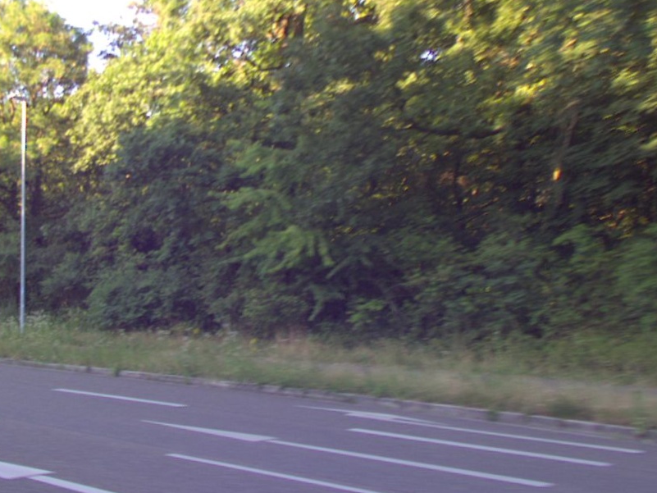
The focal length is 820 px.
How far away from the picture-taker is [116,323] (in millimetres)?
25572

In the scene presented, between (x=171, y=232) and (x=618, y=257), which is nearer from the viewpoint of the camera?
(x=618, y=257)

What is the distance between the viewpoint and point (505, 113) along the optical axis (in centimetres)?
2536

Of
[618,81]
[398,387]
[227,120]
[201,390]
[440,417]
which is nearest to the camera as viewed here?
[440,417]

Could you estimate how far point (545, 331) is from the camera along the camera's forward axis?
19555 millimetres

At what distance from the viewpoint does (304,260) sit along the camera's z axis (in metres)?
21.4

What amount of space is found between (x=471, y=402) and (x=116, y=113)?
19.1m

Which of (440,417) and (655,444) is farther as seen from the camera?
(440,417)

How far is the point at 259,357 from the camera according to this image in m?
17.8

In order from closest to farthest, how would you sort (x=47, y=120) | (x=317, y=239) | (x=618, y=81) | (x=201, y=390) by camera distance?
(x=201, y=390) < (x=317, y=239) < (x=618, y=81) < (x=47, y=120)

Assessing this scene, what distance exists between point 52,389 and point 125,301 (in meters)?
10.9

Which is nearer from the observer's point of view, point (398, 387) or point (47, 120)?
point (398, 387)

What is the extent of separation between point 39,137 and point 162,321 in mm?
14949

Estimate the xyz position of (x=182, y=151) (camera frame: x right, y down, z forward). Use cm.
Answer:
(-423, -271, 2360)

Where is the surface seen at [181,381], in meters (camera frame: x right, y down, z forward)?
(-3.02, 2.72, 16.72)

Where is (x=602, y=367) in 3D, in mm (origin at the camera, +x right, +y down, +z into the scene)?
(5206, 2346, 17707)

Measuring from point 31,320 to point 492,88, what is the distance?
18678 mm

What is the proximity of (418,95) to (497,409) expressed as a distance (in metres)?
9.93

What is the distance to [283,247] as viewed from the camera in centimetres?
2127

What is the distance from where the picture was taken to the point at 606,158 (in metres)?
21.3

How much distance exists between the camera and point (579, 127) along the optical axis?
81.2ft

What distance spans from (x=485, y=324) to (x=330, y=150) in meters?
5.27

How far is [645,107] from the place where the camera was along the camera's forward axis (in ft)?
67.4
